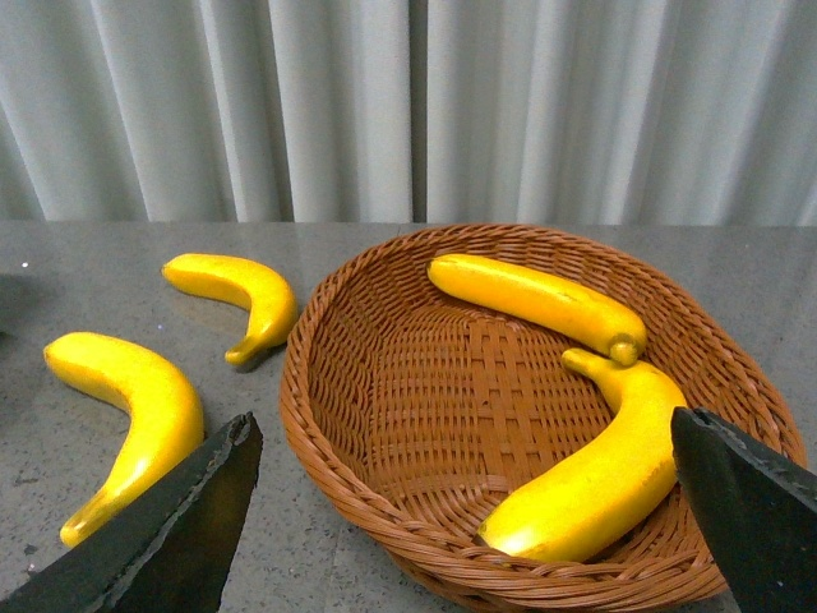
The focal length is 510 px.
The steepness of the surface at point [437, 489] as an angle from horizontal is 1 degree.
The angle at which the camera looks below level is 29 degrees.
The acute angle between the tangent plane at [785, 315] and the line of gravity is 90 degrees.
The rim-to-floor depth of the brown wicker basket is 5.7 centimetres.
